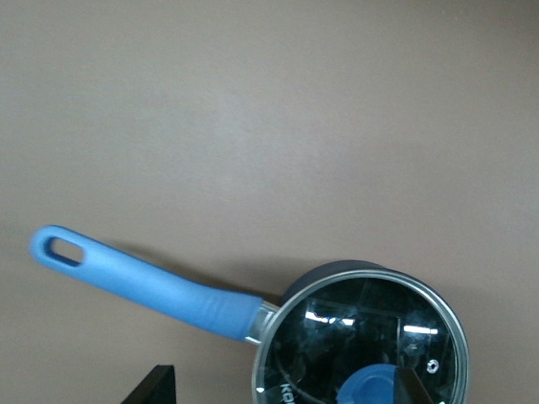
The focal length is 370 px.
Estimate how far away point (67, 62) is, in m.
0.332
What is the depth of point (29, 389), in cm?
35.2
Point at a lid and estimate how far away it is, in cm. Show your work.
Position in the image: (356, 320)
Edge pixels: (256, 363), (467, 363)
Size in the image = 467 − 256 = 211 px
True size ≈ 16.7 cm
Distance from the camera = focal length × true size ÷ size in the image = 370 × 16.7 ÷ 211 = 29.3 cm
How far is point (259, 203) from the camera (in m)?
0.353
